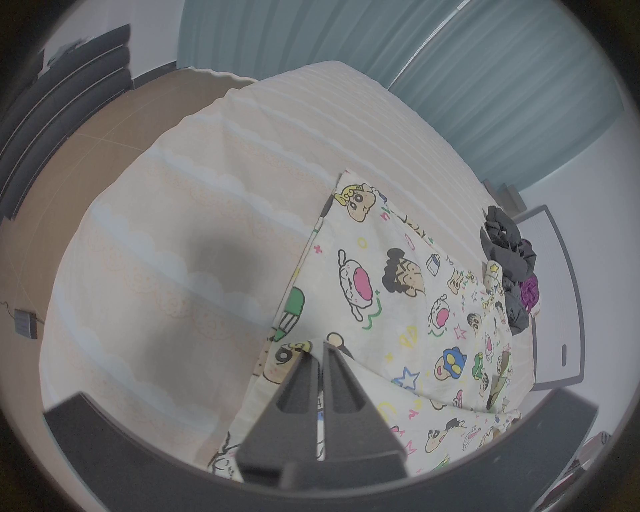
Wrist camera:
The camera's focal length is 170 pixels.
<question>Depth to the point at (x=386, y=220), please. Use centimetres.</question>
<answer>18.2 cm.</answer>
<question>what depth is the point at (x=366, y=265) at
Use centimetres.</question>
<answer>15.4 cm.</answer>
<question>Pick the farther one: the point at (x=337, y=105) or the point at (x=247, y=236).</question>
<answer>The point at (x=337, y=105).</answer>
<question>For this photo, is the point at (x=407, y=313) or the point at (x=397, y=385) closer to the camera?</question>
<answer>The point at (x=397, y=385).</answer>
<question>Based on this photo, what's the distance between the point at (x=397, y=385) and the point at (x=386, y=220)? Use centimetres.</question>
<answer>15.7 cm.</answer>
